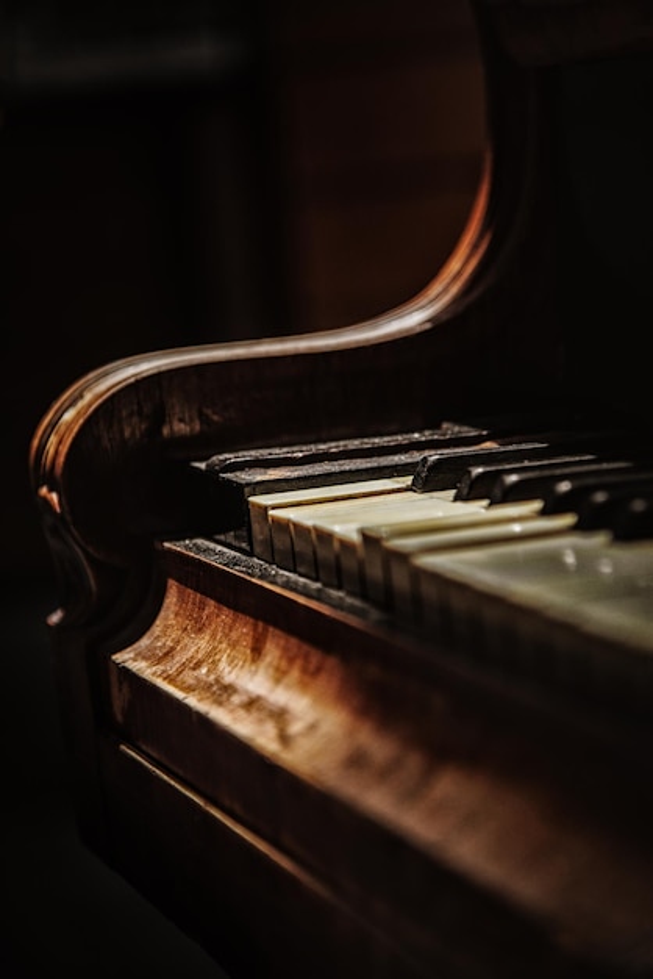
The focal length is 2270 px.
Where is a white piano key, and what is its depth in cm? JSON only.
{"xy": [453, 543], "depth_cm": 61.1}
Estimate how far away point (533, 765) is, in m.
0.55
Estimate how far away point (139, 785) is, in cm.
72.4
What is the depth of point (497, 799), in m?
0.55
